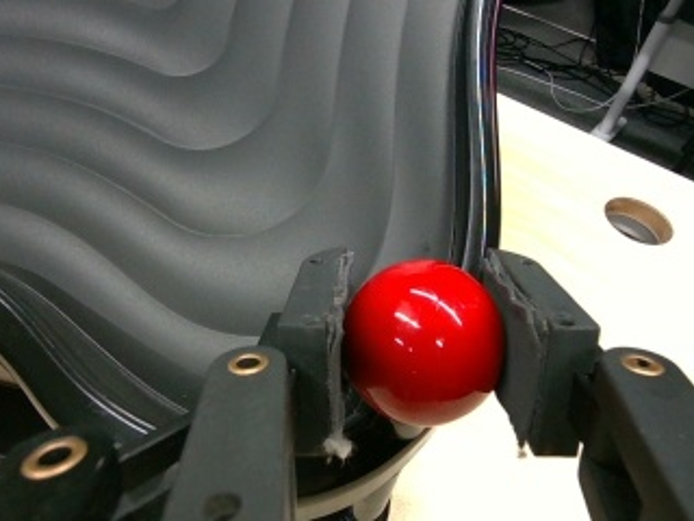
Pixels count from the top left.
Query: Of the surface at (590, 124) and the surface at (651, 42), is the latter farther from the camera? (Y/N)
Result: N
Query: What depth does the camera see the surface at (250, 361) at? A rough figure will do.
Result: around 72 mm
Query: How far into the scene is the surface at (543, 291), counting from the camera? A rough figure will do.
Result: around 83 mm
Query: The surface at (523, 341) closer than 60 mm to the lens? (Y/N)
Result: N
